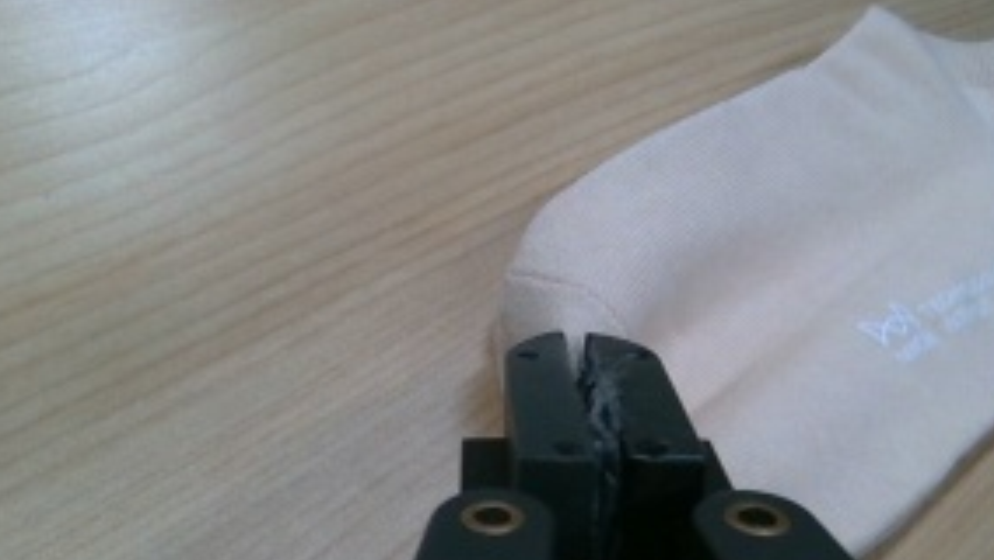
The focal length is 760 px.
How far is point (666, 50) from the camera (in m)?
0.189
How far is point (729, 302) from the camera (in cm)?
13.0
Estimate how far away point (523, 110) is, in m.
0.168
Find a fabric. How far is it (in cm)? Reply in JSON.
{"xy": [873, 239], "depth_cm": 15.0}
